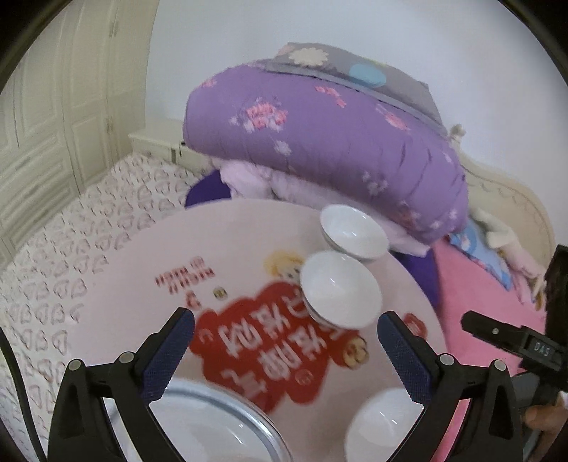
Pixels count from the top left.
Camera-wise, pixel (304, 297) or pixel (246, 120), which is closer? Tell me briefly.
Pixel (304, 297), by the look of it.
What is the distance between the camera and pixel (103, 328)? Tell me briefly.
Somewhere near 0.229 m.
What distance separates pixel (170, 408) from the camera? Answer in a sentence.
I'd say 0.194 m.
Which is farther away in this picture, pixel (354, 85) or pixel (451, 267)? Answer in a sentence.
Pixel (451, 267) is the farther one.
